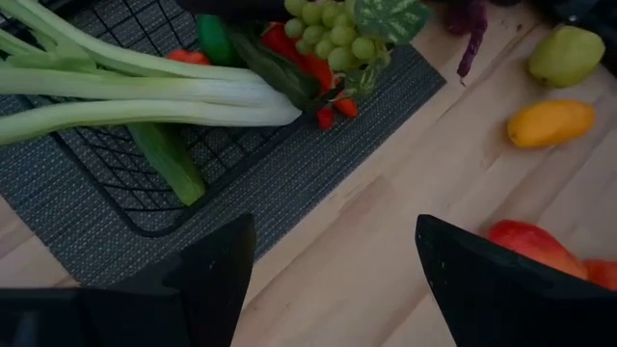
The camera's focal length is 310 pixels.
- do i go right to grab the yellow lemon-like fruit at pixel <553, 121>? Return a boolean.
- True
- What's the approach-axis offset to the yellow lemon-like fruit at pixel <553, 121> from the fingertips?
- 11.5 in.
